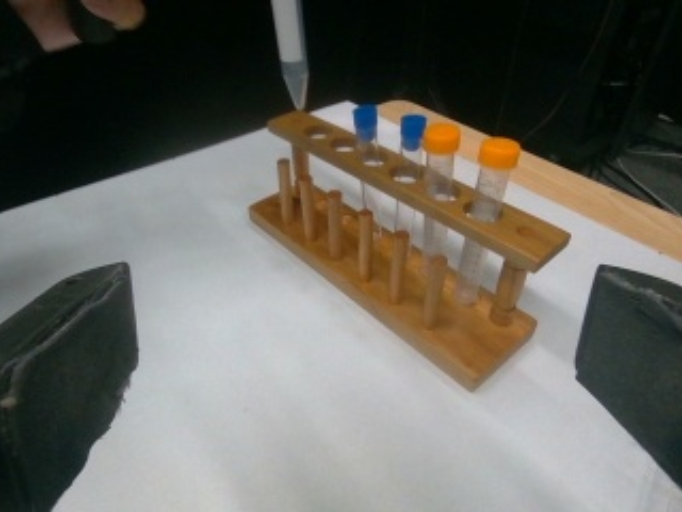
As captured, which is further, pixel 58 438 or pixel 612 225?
pixel 612 225

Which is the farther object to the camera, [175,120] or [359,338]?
[175,120]

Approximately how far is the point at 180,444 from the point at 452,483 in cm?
14.9

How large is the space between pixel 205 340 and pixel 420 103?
1.464 metres

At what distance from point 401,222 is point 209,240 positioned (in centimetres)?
16.9

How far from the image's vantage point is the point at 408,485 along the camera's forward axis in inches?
9.49

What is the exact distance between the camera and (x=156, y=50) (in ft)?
3.267

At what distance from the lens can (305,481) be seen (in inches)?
9.51

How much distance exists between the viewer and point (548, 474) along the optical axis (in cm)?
24.7

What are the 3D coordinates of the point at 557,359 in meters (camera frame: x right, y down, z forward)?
(0.137, 0.066, 0.304)

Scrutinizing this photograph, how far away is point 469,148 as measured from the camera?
0.561 m

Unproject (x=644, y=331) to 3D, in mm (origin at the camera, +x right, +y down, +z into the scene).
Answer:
(48, 12, 76)

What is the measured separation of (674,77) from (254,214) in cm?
209.1

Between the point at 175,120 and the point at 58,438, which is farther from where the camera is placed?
the point at 175,120

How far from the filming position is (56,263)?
373mm

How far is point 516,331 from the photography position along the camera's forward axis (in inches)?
11.86

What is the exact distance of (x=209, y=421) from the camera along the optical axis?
0.266m
